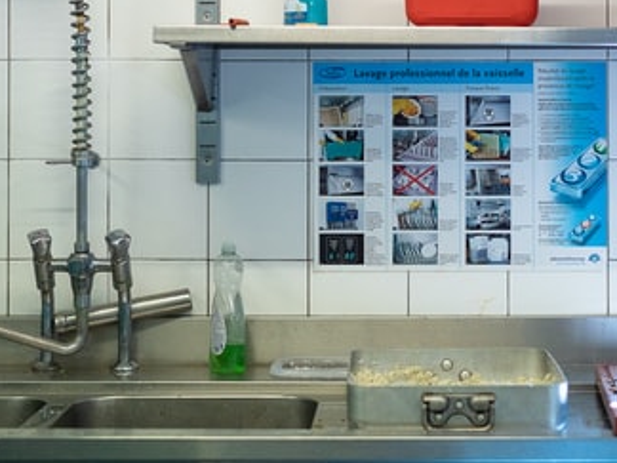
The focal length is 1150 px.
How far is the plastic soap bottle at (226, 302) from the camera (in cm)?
212.3
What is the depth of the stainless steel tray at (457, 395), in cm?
173.0
